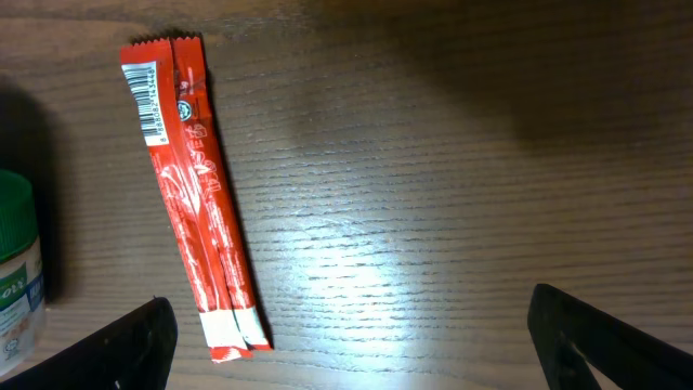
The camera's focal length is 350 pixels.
After giving the photo a quarter turn to the left, is the gripper below or above the jar? above
For a loop over y counting up from 0 in top-left-origin pixel coordinates, which is reached first, the jar or the green cap at column 17, row 212? the green cap
Which side of the frame should the arm head for if it wants to touch the jar: left or right? left
To drag a selection box from the center of the jar to the center of the green cap at column 17, row 212 in top-origin pixel coordinates, would the y displacement be positive or negative? negative
